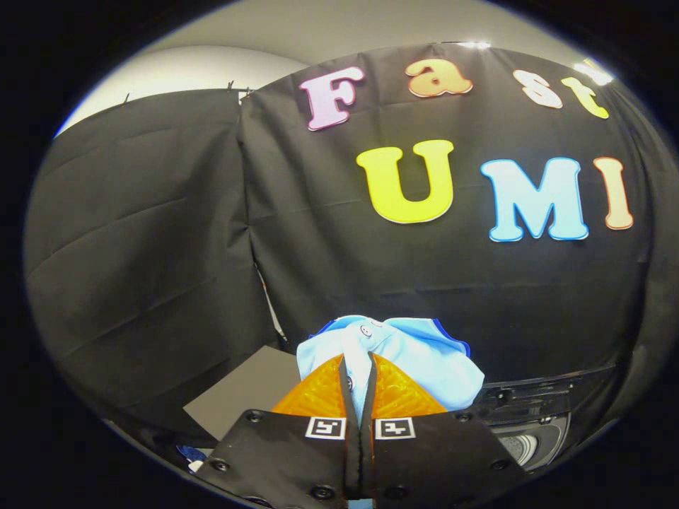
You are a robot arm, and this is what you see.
i need the depth for the grey flat panel located at [243, 392]
Answer: 326 millimetres
Please tell me the depth of point [216, 130] as seen from the camera.
Answer: 690 millimetres
Give me the range from the camera to point [330, 161].
Answer: 723 millimetres
So how far away from us is point [375, 179] in this picture?
Answer: 698 millimetres
I'm wondering how far the grey flat panel located at [243, 392] is from point [216, 130].
Answer: 1005 millimetres
From this vantage point, how far off is point [321, 248]?
Answer: 819 millimetres
Distance of point [330, 161] relative to point [375, 179]?
Answer: 174 millimetres
